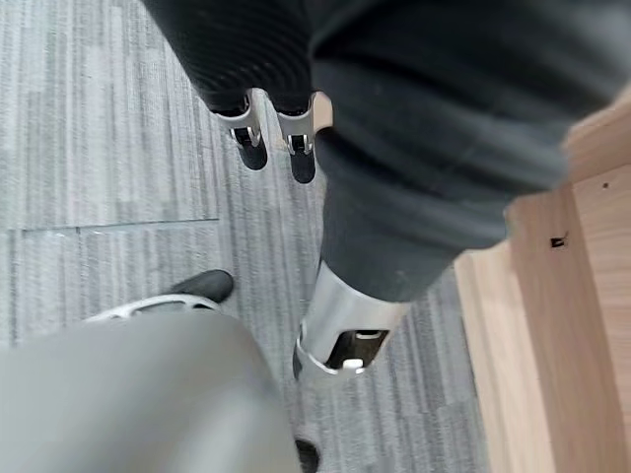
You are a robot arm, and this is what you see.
The distance from the camera to the spot at 271,274 is 601mm.
The spot at 305,172 and the spot at 358,434 are 574mm apart.
The spot at 195,233 is at a depth of 576mm.
